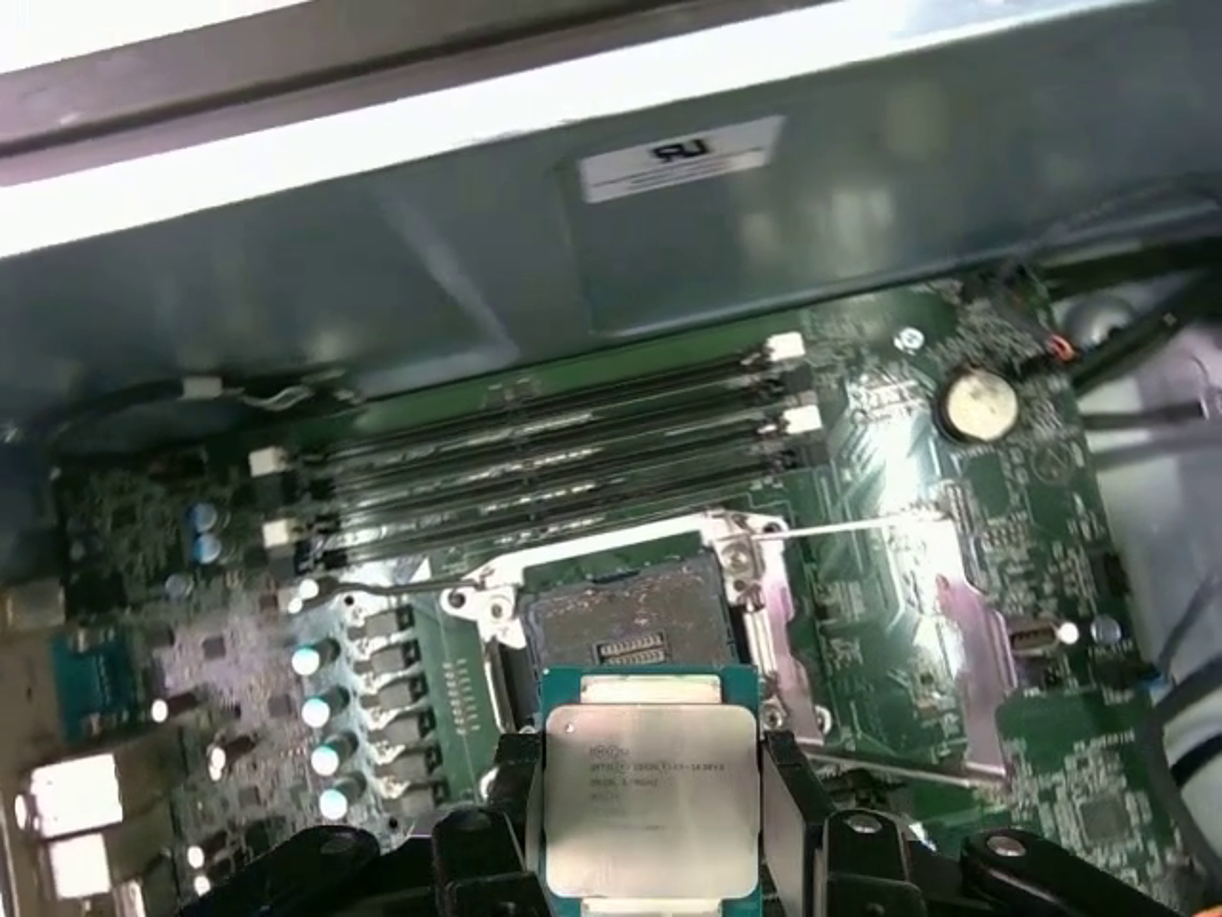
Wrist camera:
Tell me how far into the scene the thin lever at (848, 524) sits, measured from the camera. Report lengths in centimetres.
~22.1 centimetres

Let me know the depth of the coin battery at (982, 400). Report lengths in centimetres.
~21.6 centimetres

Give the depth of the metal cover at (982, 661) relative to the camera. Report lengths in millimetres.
~215 millimetres

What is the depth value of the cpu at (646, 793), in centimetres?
~15.0 centimetres

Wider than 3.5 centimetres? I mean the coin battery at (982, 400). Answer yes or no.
no

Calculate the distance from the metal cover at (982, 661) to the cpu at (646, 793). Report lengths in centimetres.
~11.9 centimetres

